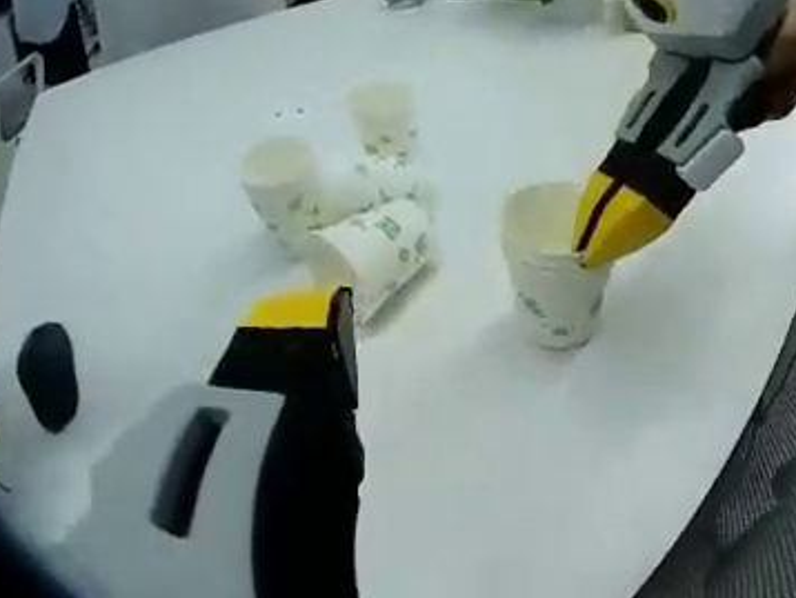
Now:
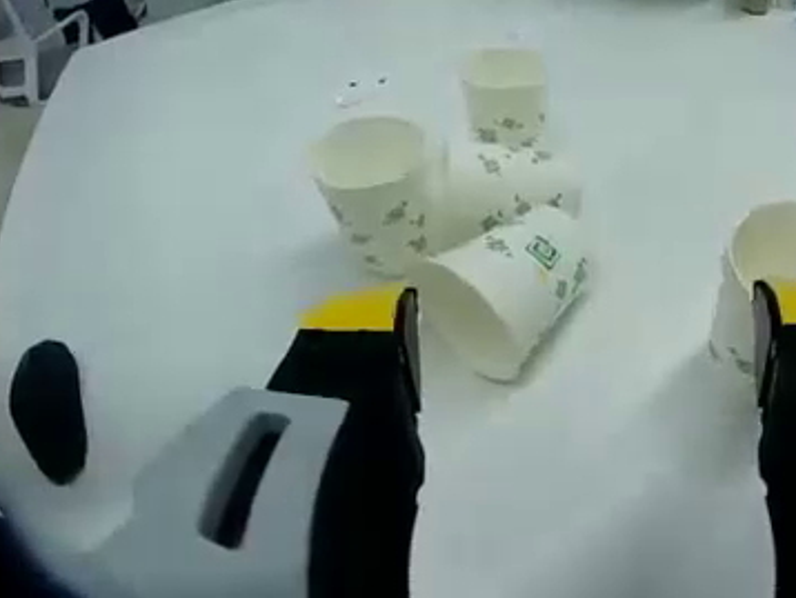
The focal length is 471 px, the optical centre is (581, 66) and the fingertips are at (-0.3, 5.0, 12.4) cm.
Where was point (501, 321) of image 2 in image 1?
[355, 271]
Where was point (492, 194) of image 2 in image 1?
[364, 191]
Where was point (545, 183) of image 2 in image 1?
[402, 182]
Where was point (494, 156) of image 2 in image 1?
[366, 163]
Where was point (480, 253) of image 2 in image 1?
[346, 229]
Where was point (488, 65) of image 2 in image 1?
[372, 96]
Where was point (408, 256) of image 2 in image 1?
[303, 235]
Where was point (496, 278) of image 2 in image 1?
[357, 247]
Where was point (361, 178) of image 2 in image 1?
[269, 181]
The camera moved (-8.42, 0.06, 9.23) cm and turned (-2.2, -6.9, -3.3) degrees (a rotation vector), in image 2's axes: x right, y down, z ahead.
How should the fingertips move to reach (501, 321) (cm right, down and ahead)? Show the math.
In image 1: (355, 271)
Lens distortion: too large to triangulate
Estimated depth ≈ 18.1 cm
Right of the camera ≈ -3.5 cm
Down from the camera ≈ 11.1 cm
From the fingertips = (right, down, depth) - fingertips = (-3.5, 11.1, 18.1) - (-0.3, 5.0, 12.4) = (-3.2, 6.1, 5.7) cm
Between the fingers? no
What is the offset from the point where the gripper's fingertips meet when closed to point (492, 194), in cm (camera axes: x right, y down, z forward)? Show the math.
In image 1: (364, 191)
Lens distortion: too large to triangulate
Estimated depth ≈ 26.9 cm
Right of the camera ≈ -5.3 cm
Down from the camera ≈ 7.6 cm
From the fingertips = (right, down, depth) - fingertips = (-5.3, 7.6, 26.9) - (-0.3, 5.0, 12.4) = (-5.0, 2.6, 14.5) cm
Between the fingers? no
